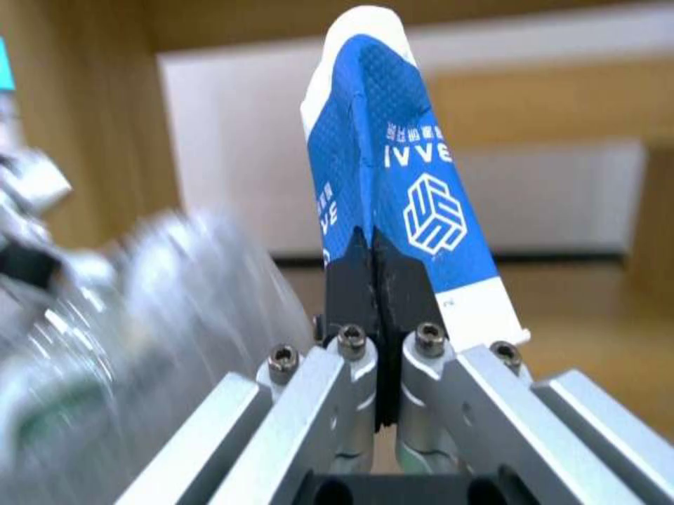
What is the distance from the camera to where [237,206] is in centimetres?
124.8

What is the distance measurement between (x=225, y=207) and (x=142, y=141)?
432mm

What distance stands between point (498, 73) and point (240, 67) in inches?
34.49

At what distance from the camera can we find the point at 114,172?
753mm

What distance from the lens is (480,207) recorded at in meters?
1.166

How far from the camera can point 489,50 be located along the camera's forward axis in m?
1.026

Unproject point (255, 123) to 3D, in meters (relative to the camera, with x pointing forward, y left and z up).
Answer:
(1.164, 0.282, 0.329)

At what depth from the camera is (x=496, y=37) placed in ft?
3.322

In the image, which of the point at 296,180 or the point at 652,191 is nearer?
the point at 652,191

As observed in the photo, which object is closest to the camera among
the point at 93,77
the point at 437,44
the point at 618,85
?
the point at 618,85

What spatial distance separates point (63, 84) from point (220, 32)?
334mm

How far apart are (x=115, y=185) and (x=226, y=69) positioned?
51.7cm

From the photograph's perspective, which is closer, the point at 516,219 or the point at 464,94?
the point at 464,94

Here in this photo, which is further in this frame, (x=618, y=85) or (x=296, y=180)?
(x=296, y=180)

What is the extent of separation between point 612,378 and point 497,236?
633mm

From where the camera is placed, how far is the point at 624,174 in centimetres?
108.4

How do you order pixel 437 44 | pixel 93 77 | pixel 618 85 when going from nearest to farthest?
pixel 618 85, pixel 93 77, pixel 437 44

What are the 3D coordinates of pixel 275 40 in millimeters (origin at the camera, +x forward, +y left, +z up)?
(804, 147, 375)

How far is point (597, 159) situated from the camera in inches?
42.45

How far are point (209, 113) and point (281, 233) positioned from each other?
0.395 meters

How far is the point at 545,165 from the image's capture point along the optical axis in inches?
43.61

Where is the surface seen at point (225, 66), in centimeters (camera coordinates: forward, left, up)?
(112.0, 36.9, 45.8)

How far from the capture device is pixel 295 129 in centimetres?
115.6
